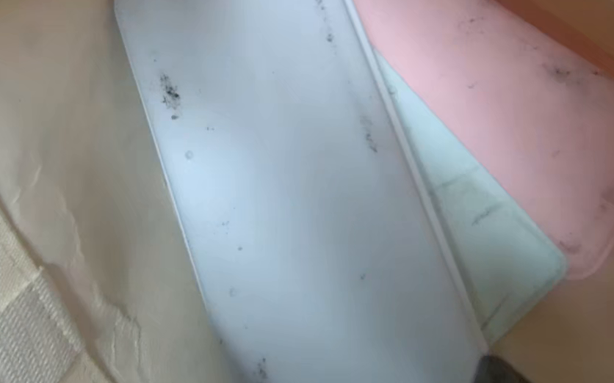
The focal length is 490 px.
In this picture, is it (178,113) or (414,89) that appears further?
(414,89)

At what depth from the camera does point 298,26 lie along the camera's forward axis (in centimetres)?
18.6

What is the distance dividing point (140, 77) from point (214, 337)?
0.318ft

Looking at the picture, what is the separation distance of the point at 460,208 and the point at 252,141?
86mm

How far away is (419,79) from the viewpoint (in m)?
0.211

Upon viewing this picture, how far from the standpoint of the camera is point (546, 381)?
220 millimetres

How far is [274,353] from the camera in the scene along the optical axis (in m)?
0.188

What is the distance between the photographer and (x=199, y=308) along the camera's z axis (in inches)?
7.54

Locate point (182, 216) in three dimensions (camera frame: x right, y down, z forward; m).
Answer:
(-0.048, 0.008, 0.186)

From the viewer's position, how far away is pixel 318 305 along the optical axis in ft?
0.615

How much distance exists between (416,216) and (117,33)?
13.2 centimetres

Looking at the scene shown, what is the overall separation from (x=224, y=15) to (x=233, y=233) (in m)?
0.078

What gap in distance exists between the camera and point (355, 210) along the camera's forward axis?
18.8cm

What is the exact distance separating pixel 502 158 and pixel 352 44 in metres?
0.076

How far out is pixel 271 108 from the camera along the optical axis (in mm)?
185

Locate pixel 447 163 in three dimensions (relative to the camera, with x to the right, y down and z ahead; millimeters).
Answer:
(54, -12, 210)

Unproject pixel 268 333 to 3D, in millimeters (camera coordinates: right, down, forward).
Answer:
(-16, 47, 188)

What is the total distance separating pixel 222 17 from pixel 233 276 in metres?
0.092

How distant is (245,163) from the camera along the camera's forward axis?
185 mm
